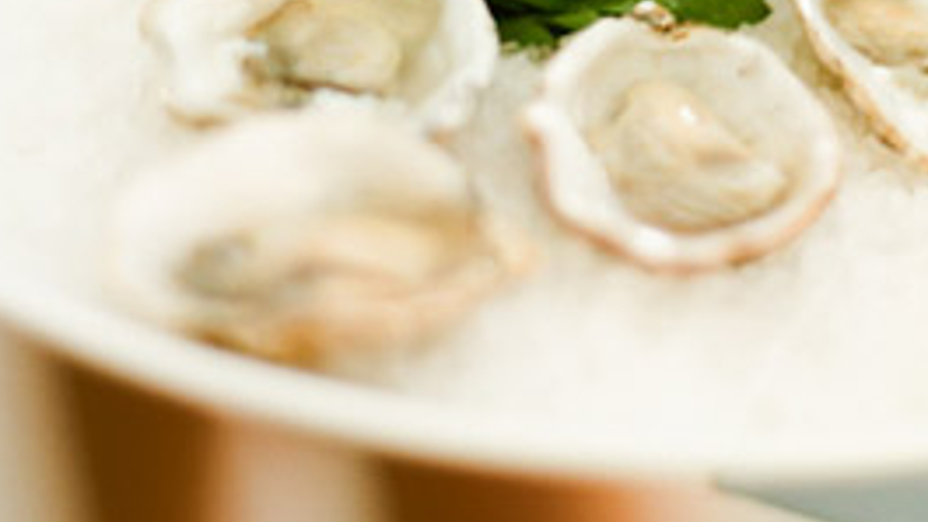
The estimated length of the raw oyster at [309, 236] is 7.1 centimeters.
